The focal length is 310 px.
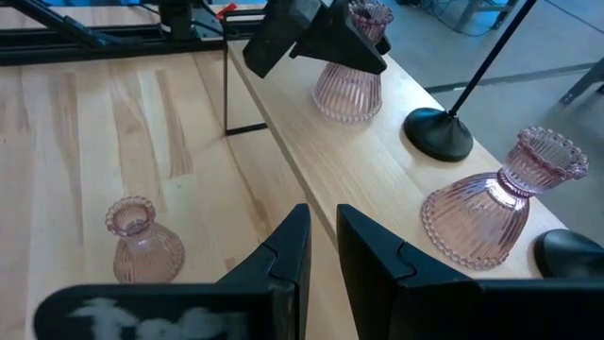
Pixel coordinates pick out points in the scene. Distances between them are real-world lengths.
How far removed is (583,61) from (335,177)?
4.102 meters

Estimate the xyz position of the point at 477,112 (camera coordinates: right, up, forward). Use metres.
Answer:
(1.241, 0.397, 2.145)

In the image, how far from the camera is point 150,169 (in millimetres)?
394

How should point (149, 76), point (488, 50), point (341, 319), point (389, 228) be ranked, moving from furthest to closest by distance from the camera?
point (488, 50), point (149, 76), point (341, 319), point (389, 228)

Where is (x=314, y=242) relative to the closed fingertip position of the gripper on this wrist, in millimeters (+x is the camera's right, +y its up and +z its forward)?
(6, -70, 262)

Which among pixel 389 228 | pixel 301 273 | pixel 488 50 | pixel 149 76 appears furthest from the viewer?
pixel 488 50

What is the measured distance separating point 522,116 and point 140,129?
2.593 metres

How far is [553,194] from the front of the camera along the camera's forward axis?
175.3 centimetres

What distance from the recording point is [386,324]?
6.5cm

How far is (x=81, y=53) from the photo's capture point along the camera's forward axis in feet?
1.621

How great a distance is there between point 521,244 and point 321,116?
19.8 cm

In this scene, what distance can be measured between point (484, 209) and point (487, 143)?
2.061m

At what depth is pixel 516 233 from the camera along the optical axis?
8.43 inches

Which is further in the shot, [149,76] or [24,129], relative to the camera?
[149,76]

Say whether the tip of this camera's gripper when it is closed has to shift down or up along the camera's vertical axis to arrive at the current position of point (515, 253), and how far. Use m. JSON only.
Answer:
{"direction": "down", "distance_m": 0.046}

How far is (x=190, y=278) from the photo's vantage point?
1.044 ft

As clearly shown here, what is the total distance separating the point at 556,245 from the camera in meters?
0.230

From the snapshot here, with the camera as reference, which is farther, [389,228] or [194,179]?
[194,179]

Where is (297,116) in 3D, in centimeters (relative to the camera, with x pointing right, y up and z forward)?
(-0.3, 5.0, 29.0)

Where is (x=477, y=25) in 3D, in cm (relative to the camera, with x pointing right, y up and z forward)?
(179.5, 146.6, 309.1)

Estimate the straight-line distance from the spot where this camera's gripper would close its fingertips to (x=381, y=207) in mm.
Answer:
141

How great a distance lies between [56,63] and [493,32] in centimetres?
383.7

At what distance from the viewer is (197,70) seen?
0.540 m

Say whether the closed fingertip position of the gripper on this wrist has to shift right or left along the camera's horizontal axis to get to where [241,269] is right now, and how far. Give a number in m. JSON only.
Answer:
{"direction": "left", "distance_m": 0.023}

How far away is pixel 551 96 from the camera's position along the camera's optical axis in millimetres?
2492

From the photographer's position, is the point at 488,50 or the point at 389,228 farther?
the point at 488,50

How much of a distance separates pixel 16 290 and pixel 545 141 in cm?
44.2
